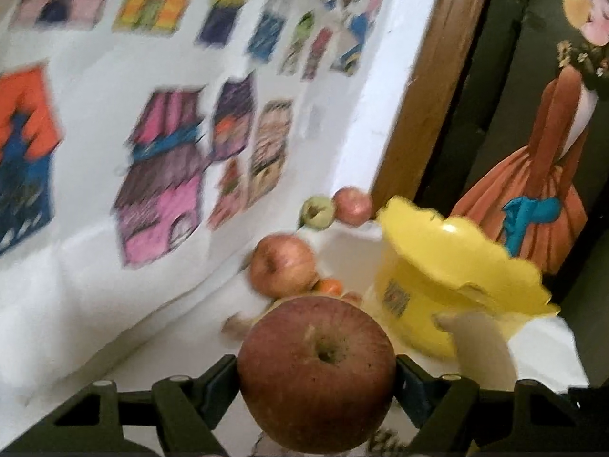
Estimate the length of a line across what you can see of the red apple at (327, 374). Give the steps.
True size ≈ 6.0 cm
Edge pixels: (239, 374), (395, 374)
Size in pixels = 395 - 239 = 156 px
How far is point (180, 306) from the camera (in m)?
0.286
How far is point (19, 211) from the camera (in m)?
0.114
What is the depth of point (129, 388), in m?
0.213
